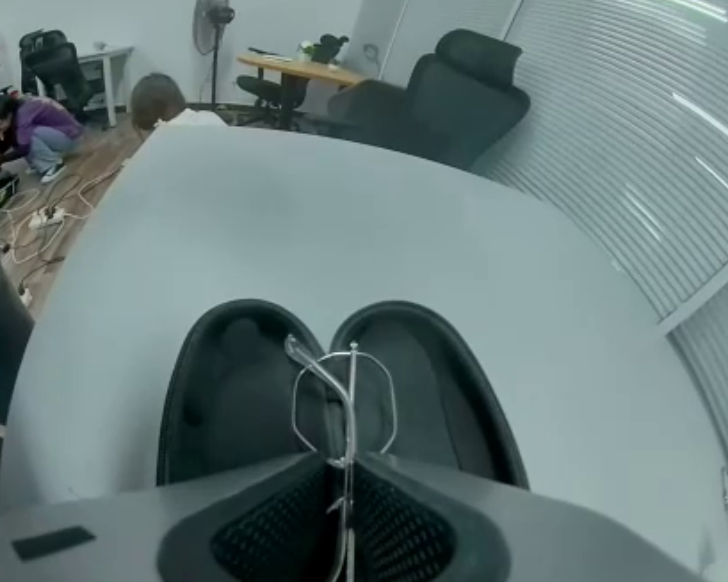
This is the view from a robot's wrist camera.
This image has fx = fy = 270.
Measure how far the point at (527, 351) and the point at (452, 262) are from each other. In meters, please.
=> Straight line: 0.109 meters.
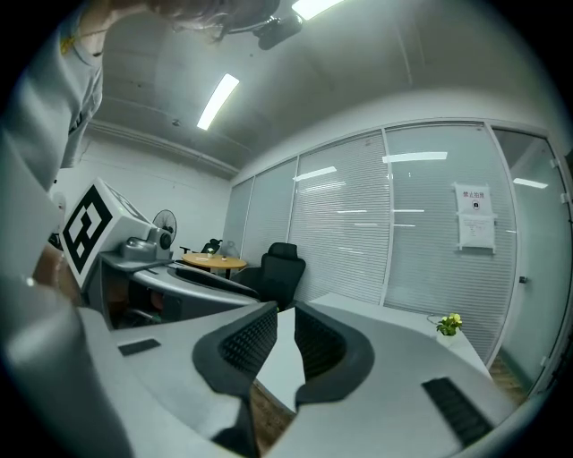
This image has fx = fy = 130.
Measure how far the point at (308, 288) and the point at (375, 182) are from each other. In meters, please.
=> Straight line: 1.185 meters.
